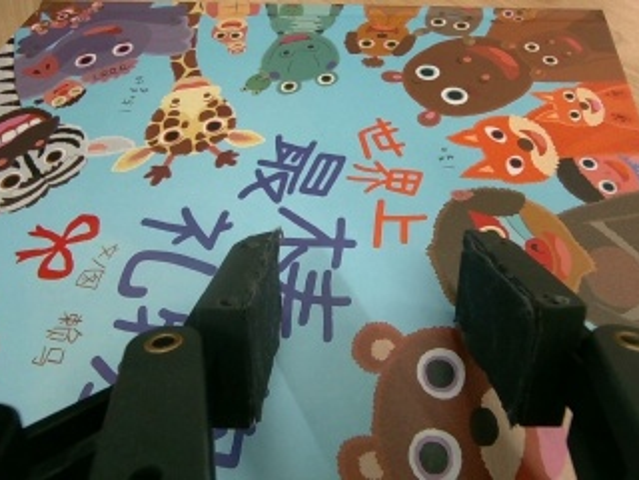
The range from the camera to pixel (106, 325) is 11.6 cm.
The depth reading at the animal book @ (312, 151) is 14.4 cm.
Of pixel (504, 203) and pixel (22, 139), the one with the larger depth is pixel (22, 139).
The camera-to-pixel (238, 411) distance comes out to 7.2 cm.
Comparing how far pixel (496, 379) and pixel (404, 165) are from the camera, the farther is pixel (404, 165).
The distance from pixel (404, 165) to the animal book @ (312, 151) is 3.1 cm.
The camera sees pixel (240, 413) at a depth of 7.2 cm.
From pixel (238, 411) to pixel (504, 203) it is 9.4 cm.
